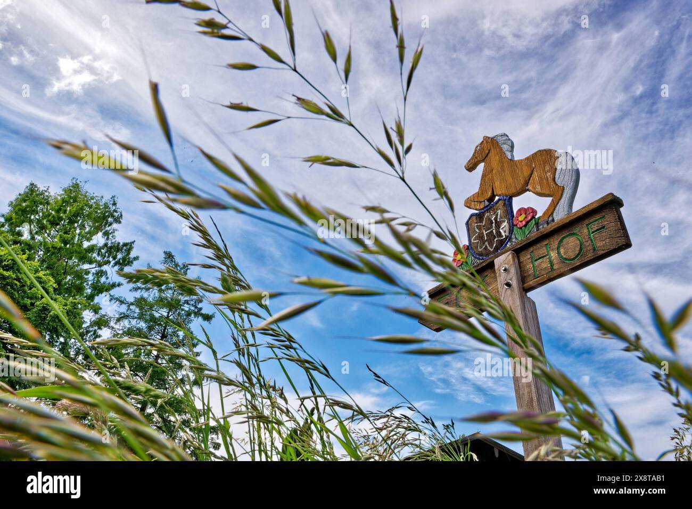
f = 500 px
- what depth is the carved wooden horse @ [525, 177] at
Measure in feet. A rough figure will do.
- 8 ft.
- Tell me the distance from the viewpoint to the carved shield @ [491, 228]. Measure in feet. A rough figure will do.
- 8 ft.
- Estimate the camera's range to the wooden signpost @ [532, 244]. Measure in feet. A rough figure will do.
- 7 ft.
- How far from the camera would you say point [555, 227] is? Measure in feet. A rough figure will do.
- 7 ft.
